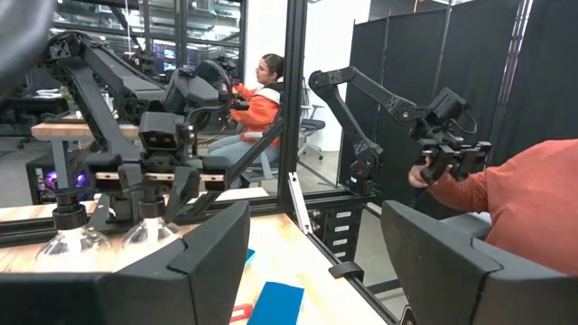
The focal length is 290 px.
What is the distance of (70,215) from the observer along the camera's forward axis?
12.77 inches

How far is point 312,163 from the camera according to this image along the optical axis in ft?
12.489

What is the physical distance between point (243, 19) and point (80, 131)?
9.755 ft

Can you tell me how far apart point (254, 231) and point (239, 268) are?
1.840 feet

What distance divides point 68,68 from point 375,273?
73.10 inches

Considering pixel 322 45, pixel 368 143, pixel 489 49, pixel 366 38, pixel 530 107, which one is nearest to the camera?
pixel 368 143

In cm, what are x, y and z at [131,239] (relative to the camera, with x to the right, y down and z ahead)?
(-19.5, 9.1, 35.6)

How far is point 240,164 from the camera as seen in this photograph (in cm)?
65.9

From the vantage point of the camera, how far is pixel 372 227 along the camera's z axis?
2.471m

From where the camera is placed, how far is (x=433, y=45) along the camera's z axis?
2.005 metres

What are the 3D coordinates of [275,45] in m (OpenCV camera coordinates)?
(-0.205, -1.636, 3.988)

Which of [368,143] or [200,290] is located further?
[368,143]

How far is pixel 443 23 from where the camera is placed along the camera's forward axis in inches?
76.03

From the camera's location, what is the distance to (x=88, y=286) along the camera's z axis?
0.035 metres

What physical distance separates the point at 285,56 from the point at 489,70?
5.266ft

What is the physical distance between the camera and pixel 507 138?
5.365 feet

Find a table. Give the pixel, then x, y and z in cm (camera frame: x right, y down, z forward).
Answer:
[262, 259], at (-5.3, 17.5, 54.4)

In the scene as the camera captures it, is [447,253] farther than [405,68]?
No
